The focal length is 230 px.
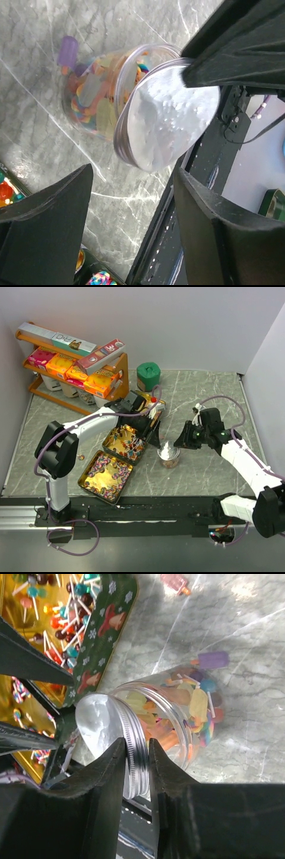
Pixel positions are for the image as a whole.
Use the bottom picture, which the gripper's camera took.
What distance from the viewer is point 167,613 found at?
0.23 meters

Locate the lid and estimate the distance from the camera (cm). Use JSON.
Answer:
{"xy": [98, 727], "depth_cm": 17.8}

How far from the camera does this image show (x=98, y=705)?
17.1cm

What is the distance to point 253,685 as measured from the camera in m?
0.21

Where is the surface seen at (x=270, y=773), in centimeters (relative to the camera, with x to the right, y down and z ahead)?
(12.4, 5.5, 22.3)

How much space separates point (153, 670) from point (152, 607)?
6.6 cm

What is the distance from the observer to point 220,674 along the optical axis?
0.725ft

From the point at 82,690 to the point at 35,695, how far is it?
0.225ft

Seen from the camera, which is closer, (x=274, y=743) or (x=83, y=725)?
(x=83, y=725)

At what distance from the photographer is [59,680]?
0.653 ft

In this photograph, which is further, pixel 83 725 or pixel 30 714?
pixel 30 714

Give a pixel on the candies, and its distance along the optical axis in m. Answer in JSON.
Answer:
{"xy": [199, 705], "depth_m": 0.191}

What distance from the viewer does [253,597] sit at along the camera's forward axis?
0.611 feet

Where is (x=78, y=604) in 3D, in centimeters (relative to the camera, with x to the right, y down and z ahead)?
(-7.5, -13.1, 27.2)

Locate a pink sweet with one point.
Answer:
(175, 581)

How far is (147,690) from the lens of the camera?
0.17 m

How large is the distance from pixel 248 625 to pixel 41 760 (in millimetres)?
392

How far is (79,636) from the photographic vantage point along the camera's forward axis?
0.929 ft

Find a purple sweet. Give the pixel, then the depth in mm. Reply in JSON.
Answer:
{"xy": [211, 659], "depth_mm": 221}

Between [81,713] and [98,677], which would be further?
[98,677]

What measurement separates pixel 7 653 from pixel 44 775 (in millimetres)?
256
